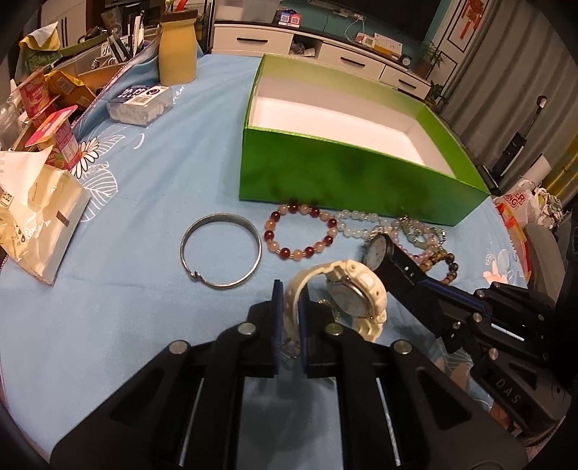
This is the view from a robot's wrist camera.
- the white watch at (356, 285)-the spot at (285, 89) closer to camera: The white watch at (356, 285).
- the blue flowered tablecloth at (126, 325)-the open green box at (347, 176) closer to camera: The blue flowered tablecloth.
- the spot at (254, 341)-the spot at (419, 270) closer to camera: The spot at (254, 341).
- the spot at (393, 80)-the spot at (224, 237) closer to camera: The spot at (224, 237).
- the spot at (420, 154) distance from viewpoint: 31.0 cm.
- the spot at (368, 101) distance from viewpoint: 29.4 cm.
- the open green box at (347, 176) to the spot at (285, 89) dist: 20.6 cm.
